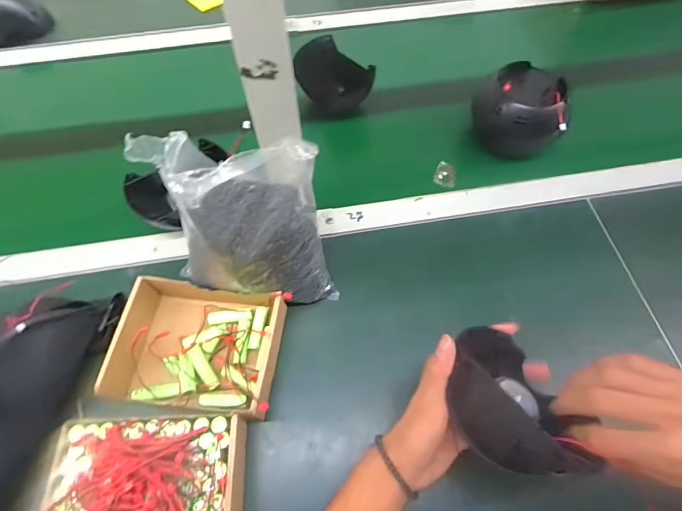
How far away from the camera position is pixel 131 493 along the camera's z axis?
1.124 ft

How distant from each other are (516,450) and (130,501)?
1.036 ft

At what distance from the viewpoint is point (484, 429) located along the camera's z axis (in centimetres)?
32.3

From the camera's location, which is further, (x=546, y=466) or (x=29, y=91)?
(x=29, y=91)

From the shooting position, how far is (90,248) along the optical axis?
48.3cm

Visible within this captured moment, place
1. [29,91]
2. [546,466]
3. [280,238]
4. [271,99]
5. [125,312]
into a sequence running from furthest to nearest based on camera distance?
[29,91], [125,312], [280,238], [271,99], [546,466]

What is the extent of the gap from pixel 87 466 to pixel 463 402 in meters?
0.34

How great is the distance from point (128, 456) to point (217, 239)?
20.4cm

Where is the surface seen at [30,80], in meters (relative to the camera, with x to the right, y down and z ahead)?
(-0.609, -0.343, 0.794)

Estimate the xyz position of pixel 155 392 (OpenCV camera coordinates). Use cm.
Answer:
(-19.4, 14.3, 42.3)

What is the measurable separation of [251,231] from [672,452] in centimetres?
35.6

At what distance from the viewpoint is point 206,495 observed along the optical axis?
0.35m

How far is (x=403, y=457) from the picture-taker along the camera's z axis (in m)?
0.34

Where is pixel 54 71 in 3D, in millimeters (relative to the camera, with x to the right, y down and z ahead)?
(-567, -365, 803)

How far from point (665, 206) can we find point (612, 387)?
52.9 centimetres

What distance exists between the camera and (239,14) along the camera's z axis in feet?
0.91

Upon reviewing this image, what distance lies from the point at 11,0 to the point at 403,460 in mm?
962

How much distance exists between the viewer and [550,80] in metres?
0.58

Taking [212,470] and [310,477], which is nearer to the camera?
[212,470]

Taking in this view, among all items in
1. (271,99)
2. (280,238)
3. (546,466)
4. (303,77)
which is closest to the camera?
(546,466)

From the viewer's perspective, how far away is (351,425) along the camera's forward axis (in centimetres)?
43.0

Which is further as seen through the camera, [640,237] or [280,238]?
[640,237]

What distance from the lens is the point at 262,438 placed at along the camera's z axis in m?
0.42
